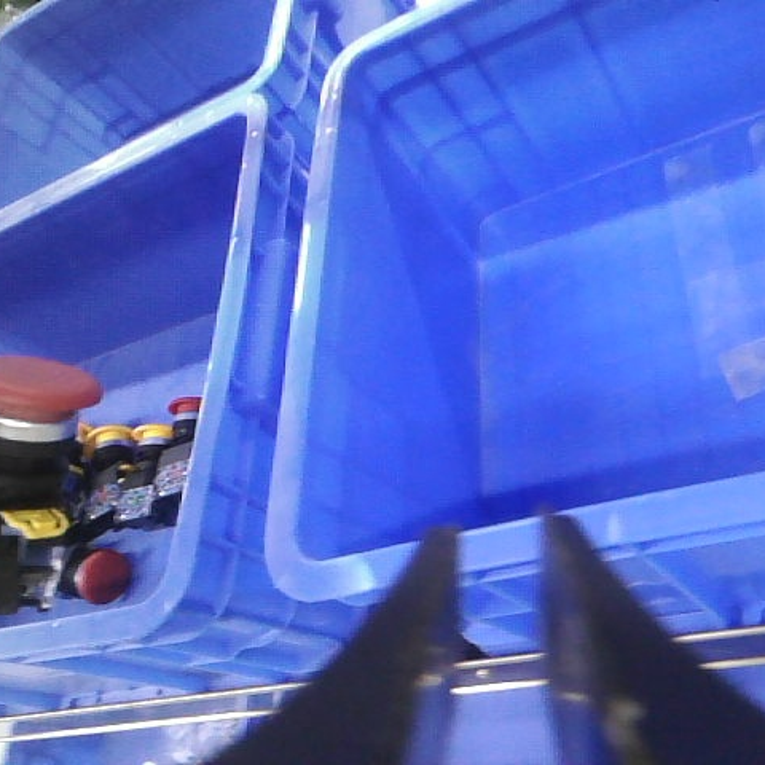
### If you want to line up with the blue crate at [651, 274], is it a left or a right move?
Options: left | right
right

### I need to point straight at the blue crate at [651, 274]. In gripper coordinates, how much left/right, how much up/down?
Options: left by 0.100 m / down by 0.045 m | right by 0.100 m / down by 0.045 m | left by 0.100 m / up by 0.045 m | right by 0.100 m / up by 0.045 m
right by 0.100 m / down by 0.045 m

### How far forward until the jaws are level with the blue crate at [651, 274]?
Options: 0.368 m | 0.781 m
0.368 m

